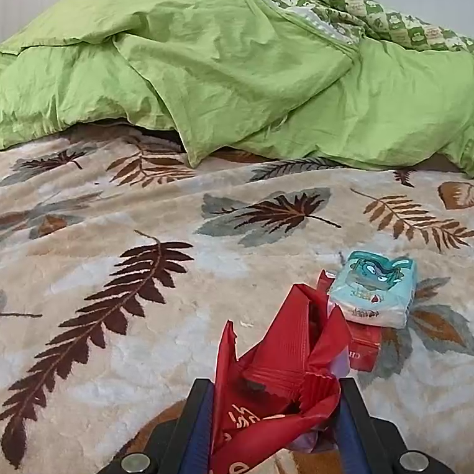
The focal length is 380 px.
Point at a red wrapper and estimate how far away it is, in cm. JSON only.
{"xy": [274, 393], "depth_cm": 11.4}
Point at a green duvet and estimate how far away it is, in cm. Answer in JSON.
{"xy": [261, 59], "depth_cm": 51.0}
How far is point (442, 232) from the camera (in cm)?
41.9
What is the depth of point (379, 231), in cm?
41.0
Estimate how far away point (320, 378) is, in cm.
11.5
